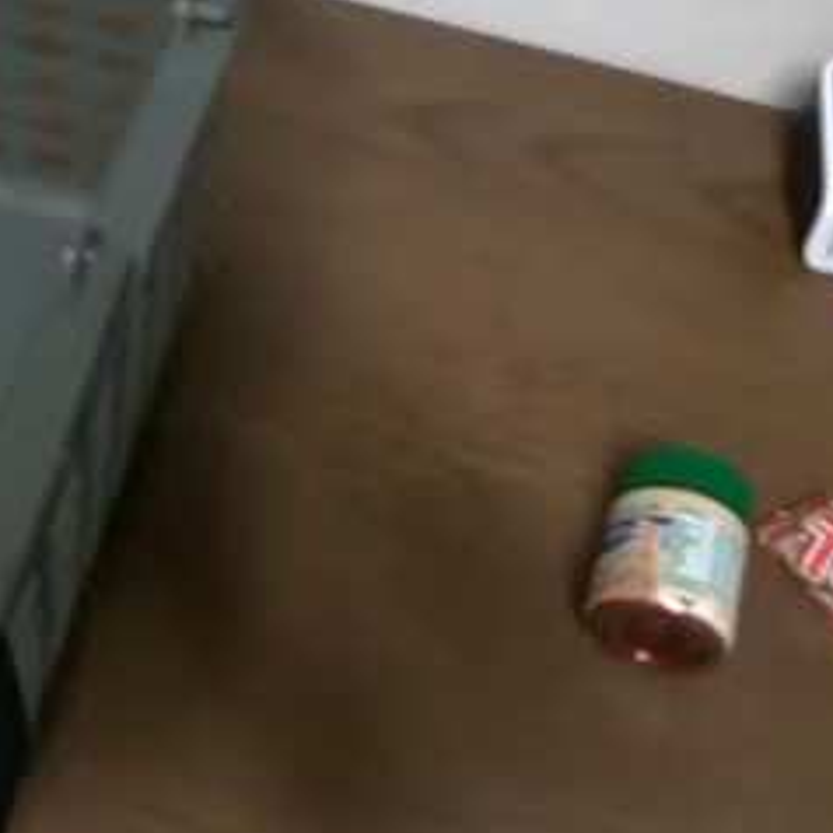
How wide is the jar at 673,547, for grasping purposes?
6.1 centimeters

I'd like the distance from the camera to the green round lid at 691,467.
52.4 centimeters

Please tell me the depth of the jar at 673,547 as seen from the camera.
49.3 centimeters

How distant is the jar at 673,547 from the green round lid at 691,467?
4.5 centimeters

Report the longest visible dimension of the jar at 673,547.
9.7 centimeters

